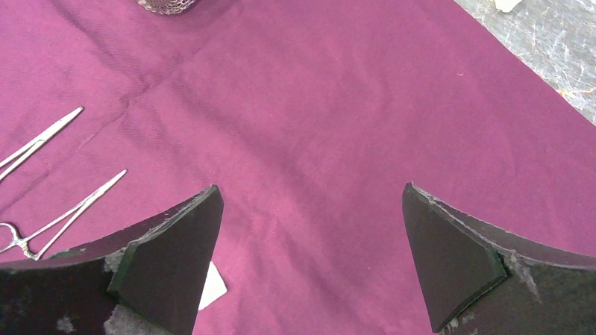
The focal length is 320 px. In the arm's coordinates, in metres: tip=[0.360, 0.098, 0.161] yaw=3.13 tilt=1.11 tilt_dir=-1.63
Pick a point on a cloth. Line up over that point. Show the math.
Cloth: pixel (324, 90)
Spot straight below the gripper: (296, 211)
Error right in the picture ≈ 0.026 m
Error up in the picture ≈ 0.117 m
Picture right, in the arm's axes = (cos(yaw), sin(yaw)) = (cos(3.13), sin(3.13)) = (-1.000, 0.012)
Picture up, in the arm's axes = (-sin(yaw), cos(yaw)) = (-0.012, -1.000)
Move = error right * picture right + error up * picture up = 0.026 * (-1.000, 0.012) + 0.117 * (-0.012, -1.000) = (-0.027, -0.117) m
Goal = tip + move = (0.360, 0.098) + (-0.027, -0.117) = (0.333, -0.019) m
Length of the move = sqrt((-0.027)^2 + (-0.117)^2) = 0.120 m
Already lined up (within 0.02 m)? 0.120 >= 0.02, so no
